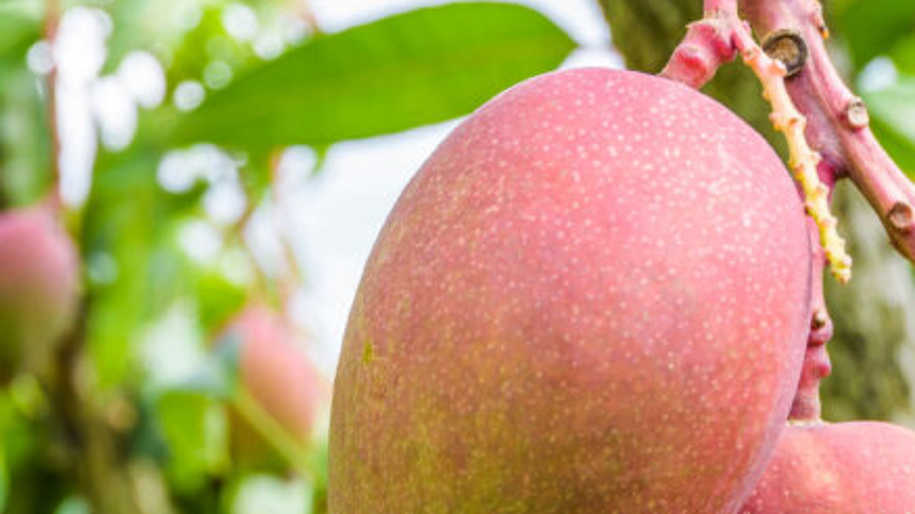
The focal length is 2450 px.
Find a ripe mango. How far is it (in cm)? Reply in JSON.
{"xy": [554, 389], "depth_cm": 45.4}
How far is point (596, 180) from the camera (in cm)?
46.3
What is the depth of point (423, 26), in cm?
74.3
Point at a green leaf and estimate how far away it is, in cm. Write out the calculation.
Location: (381, 78)
Edge pixels: (172, 136), (560, 32)
Apparent size = √((560 − 172)² + (136 − 32)²) = 402 px
Physical size ≈ 12.4 cm
Depth = focal length × physical size ÷ apparent size = 2450 × 12.4 ÷ 402 = 75.6 cm
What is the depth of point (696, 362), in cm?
46.0
